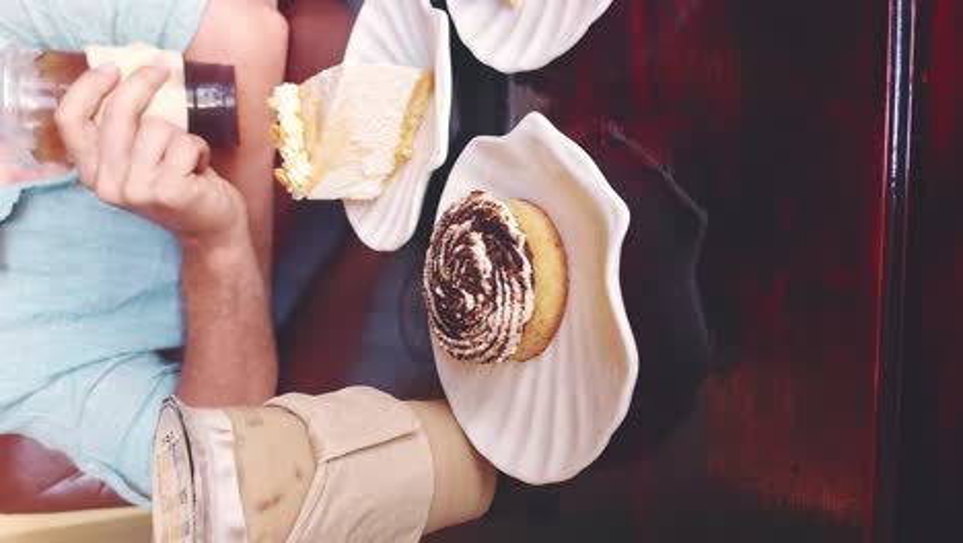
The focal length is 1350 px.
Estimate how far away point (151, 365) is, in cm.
81.9
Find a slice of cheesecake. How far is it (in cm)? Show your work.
Position in the image: (348, 128)
Endpoints: (276, 175), (433, 77)
Size in pixels = √((433 - 276)² + (175 - 77)²) = 185 px
True size ≈ 10.0 cm
Depth = focal length × true size / size in pixels = 1350 × 10.0 / 185 = 73.0 cm
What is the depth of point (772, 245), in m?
0.552
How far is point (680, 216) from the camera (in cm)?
58.9
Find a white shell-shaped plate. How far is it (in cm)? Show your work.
Position in the image: (589, 332)
Endpoints: (548, 122), (548, 480)
Size in pixels = 480 - 122 = 358 px
True size ≈ 16.3 cm
Depth = focal length × true size / size in pixels = 1350 × 16.3 / 358 = 61.5 cm
